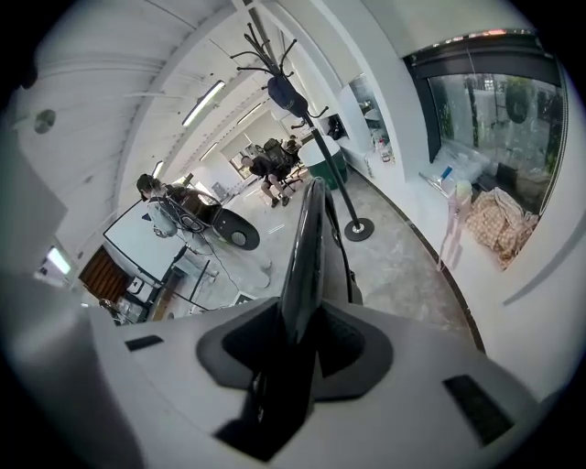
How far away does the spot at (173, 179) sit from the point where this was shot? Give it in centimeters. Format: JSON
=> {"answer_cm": 393.3}
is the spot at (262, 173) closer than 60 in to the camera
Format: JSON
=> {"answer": false}
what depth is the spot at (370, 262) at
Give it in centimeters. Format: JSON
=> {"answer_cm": 102.1}
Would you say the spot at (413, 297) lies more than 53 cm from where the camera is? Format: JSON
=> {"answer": true}
